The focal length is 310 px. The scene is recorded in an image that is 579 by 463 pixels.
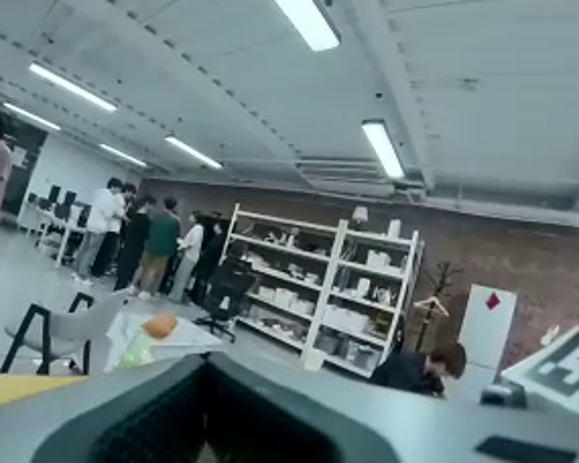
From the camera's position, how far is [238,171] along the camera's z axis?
5.317m

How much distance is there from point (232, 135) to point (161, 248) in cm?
204.4

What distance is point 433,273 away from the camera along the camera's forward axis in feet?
14.113

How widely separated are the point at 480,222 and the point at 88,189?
19.704 ft

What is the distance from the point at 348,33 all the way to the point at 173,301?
4409 millimetres

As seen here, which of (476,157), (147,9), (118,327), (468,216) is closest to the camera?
(118,327)

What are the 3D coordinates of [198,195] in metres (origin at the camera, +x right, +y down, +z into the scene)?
(-1.719, -0.678, 5.637)

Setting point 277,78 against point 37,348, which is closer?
point 37,348

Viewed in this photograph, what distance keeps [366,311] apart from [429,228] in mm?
1476

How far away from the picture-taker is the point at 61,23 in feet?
7.267

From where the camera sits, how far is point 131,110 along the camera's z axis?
4086mm

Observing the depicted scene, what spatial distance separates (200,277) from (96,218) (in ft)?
6.773

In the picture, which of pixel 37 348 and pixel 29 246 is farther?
pixel 29 246

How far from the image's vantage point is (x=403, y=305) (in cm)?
421.6

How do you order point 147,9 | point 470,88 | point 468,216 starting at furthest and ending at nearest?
point 468,216, point 470,88, point 147,9

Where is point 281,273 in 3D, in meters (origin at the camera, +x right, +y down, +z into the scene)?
(-0.114, 0.651, 4.852)

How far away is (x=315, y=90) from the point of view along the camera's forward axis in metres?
3.035

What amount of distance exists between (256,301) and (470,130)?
12.570 feet

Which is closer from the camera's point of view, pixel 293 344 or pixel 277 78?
pixel 277 78

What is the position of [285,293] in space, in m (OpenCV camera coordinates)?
(-0.044, 0.945, 4.733)

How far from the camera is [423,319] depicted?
410.0 centimetres

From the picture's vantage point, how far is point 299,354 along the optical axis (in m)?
4.392

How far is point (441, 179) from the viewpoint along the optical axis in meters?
4.394
